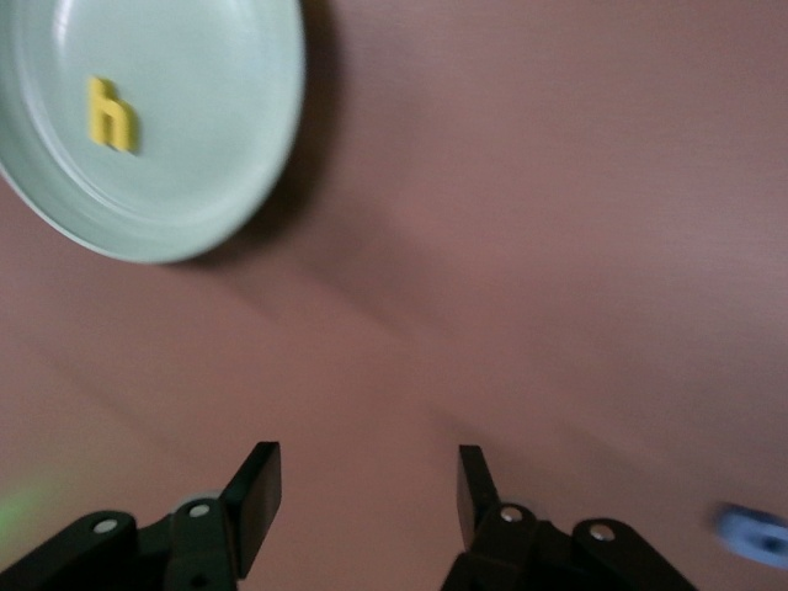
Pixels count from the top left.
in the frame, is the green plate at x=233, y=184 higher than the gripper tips yes
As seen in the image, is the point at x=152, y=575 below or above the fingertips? below
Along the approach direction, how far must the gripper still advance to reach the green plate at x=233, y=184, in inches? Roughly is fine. 3 in
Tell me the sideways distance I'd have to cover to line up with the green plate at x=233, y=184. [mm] left: 74 mm
